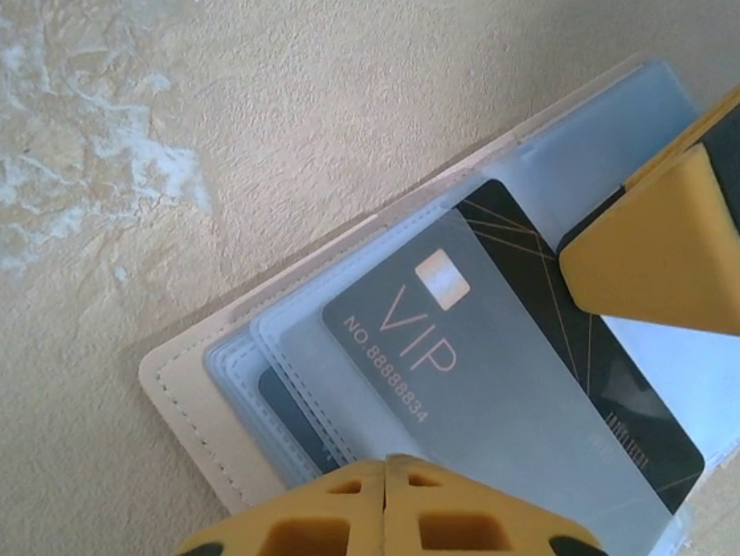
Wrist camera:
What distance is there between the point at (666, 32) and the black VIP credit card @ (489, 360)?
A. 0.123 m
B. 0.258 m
A. 0.123 m

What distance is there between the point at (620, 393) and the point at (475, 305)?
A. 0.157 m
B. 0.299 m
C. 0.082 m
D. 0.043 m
D. 0.043 m

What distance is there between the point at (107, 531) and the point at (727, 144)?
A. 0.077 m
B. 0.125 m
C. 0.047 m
B. 0.125 m

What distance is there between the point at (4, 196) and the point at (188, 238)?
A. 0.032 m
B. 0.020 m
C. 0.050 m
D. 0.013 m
A. 0.032 m

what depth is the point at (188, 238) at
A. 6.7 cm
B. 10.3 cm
B. 10.3 cm

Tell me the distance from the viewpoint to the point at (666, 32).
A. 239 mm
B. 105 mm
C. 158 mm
C. 158 mm

